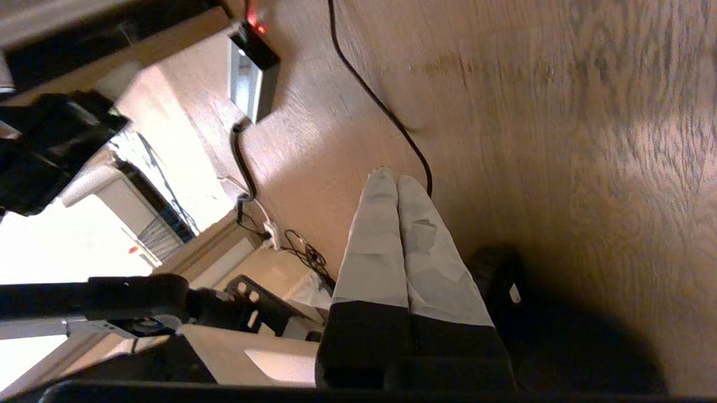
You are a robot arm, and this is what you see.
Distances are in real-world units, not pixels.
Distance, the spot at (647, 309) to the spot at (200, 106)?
1291mm.

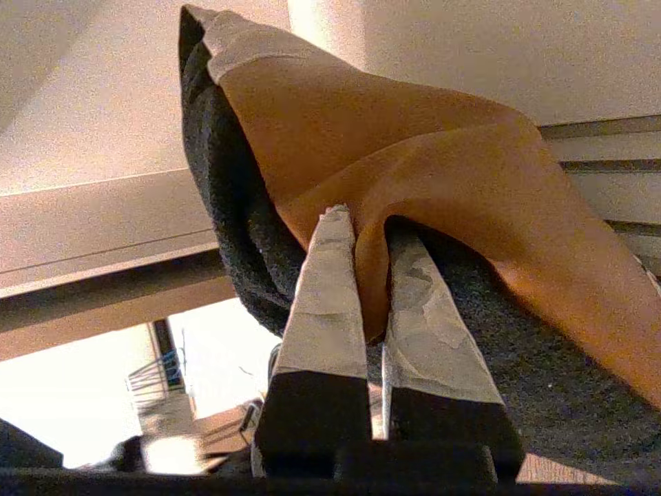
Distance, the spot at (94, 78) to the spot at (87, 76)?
8mm.

